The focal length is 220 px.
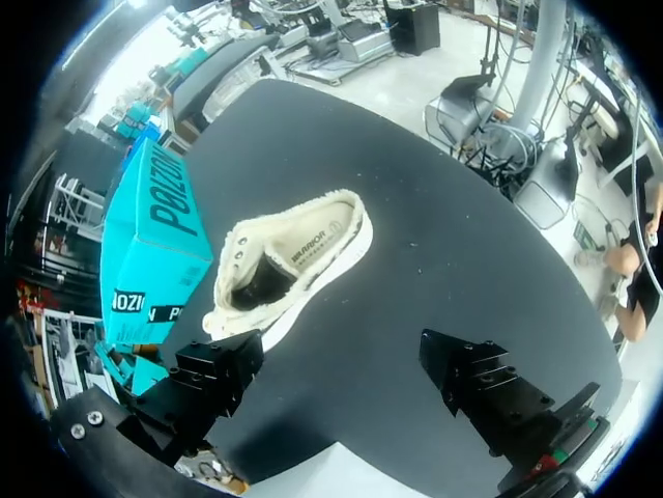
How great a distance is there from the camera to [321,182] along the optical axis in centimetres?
29.6

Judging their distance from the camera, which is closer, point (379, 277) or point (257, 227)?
point (257, 227)

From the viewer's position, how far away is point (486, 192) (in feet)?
0.75

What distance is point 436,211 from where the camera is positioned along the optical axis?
24.2 centimetres

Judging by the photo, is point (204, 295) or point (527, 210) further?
point (527, 210)

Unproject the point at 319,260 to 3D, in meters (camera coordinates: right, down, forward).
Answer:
(-0.022, 0.002, 0.202)

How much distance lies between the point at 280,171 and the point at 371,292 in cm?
23.7

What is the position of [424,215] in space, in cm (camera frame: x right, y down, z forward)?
(9.6, -5.2, 24.6)

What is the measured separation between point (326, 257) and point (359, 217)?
0.05m

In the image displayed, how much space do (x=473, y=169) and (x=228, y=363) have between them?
109.1 centimetres

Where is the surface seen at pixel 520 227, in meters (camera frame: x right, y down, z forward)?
(0.222, -0.039, 0.206)

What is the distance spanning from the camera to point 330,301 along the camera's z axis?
0.846 feet

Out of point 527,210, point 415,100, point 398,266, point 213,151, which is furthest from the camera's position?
point 415,100

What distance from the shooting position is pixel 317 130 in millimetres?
324

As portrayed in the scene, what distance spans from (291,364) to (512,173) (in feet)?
3.57

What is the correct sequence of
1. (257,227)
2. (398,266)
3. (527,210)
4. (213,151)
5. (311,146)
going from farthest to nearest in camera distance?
(527,210) > (213,151) > (311,146) > (398,266) > (257,227)

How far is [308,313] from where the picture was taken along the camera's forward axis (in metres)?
0.26

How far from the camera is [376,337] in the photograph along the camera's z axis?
0.769 feet

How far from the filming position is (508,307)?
19.5 centimetres

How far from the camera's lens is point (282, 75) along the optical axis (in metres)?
0.99

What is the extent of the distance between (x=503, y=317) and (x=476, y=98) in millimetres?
1049

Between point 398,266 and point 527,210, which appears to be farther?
point 527,210

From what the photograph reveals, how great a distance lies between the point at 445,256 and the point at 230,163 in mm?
423
